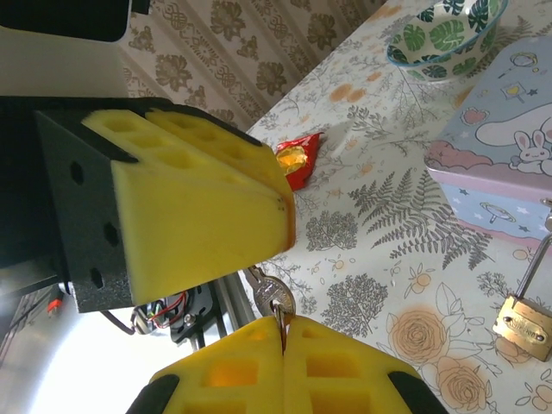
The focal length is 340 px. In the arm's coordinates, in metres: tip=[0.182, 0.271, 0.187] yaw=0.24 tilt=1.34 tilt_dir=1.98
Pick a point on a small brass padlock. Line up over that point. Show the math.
Small brass padlock: pixel (525, 323)
Where the gripper would land: (282, 335)
Gap right in the picture ≈ 0.064 m
Gap up in the picture ≈ 0.052 m
Picture right, in the arm's axes = (cos(yaw), sin(yaw)) = (cos(0.24), sin(0.24)) = (0.971, 0.238)
Picture up, in the arm's axes = (-sin(yaw), cos(yaw)) = (-0.238, 0.971)
Move = gap right * picture right + gap up * picture up = 0.064 * (0.971, 0.238) + 0.052 * (-0.238, 0.971) = (0.050, 0.066) m
Target = tip + move = (0.182, 0.271) + (0.050, 0.066) = (0.232, 0.337) m
Distance to move = sqrt(0.050^2 + 0.066^2) = 0.083 m
Lined up before moving (within 0.02 m)? 0.083 >= 0.02, so no
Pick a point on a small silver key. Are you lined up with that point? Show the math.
Small silver key: pixel (275, 296)
Where the gripper would land: (282, 335)
Gap right in the picture ≈ 0.001 m
Gap up in the picture ≈ 0.009 m
Picture right, in the arm's axes = (cos(yaw), sin(yaw)) = (cos(0.24), sin(0.24)) = (0.971, 0.238)
Picture up, in the arm's axes = (-sin(yaw), cos(yaw)) = (-0.238, 0.971)
Move = gap right * picture right + gap up * picture up = 0.001 * (0.971, 0.238) + 0.009 * (-0.238, 0.971) = (-0.001, 0.009) m
Target = tip + move = (0.182, 0.271) + (-0.001, 0.009) = (0.181, 0.280) m
Distance to move = sqrt((-0.001)^2 + 0.009^2) = 0.009 m
Lined up (within 0.02 m)? 0.009 < 0.02, so yes
